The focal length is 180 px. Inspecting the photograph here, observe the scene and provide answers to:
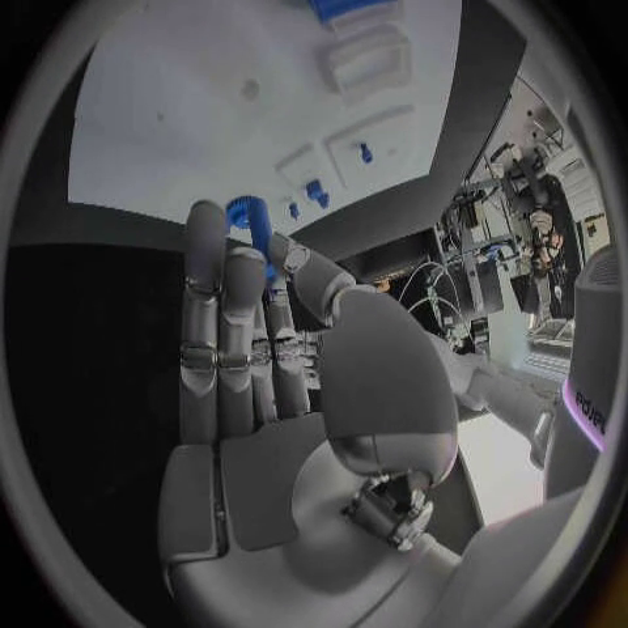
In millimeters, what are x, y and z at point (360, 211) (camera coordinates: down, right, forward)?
(-191, 120, 374)

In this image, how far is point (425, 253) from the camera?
1306 millimetres

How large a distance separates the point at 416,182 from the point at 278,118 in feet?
0.984

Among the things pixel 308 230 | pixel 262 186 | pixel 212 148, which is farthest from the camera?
pixel 308 230

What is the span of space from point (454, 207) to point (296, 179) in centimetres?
149.6

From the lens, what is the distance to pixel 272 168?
0.191 metres

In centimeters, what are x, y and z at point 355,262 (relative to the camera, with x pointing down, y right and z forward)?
(-34.9, 38.9, 142.9)

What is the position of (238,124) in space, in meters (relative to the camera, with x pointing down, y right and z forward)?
(-0.142, -0.066, 0.121)

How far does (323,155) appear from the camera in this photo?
18.8 cm

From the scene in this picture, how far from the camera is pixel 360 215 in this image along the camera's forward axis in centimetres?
39.1

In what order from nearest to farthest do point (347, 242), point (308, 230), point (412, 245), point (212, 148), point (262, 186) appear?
point (212, 148) < point (262, 186) < point (308, 230) < point (347, 242) < point (412, 245)

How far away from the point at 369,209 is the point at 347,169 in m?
0.178

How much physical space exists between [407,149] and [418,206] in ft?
0.806

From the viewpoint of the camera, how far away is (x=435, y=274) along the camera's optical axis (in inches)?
48.88

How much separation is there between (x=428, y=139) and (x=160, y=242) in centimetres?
44.9

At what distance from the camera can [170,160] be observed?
4.69 inches

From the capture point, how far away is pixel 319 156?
0.190m

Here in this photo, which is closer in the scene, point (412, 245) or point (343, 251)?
point (343, 251)

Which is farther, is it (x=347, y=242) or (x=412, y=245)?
(x=412, y=245)

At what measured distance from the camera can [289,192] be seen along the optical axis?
24.8cm

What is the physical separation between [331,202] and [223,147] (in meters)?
0.213

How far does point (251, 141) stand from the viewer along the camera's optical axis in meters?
0.145

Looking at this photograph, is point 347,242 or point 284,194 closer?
point 284,194
